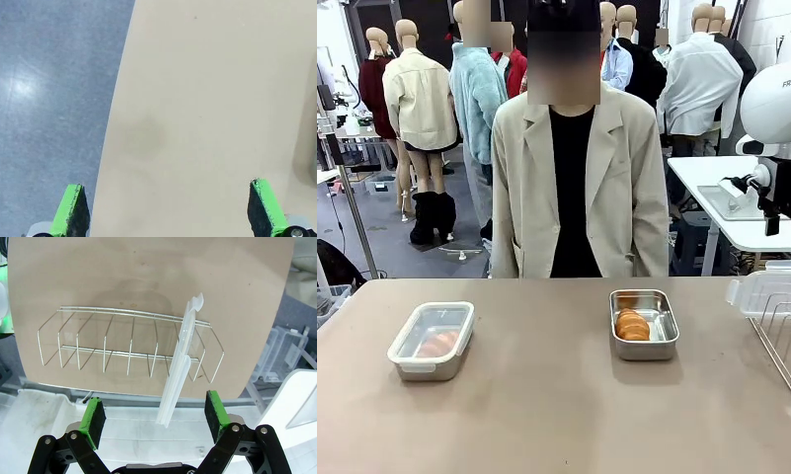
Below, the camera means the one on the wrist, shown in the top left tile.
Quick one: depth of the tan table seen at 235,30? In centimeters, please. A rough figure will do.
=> From the viewpoint of this photo, the tan table seen at 235,30 is 35 centimeters away.
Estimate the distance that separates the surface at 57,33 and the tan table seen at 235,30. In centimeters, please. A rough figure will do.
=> The segment joining the surface at 57,33 and the tan table seen at 235,30 has a length of 102 centimeters.
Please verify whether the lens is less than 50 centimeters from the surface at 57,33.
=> no
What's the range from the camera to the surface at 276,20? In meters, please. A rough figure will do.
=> From where the picture was taken, the surface at 276,20 is about 0.35 meters away.
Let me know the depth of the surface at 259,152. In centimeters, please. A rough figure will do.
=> From the viewpoint of this photo, the surface at 259,152 is 36 centimeters away.
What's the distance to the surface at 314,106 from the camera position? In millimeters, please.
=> Seen from the camera, the surface at 314,106 lies at a depth of 357 millimeters.
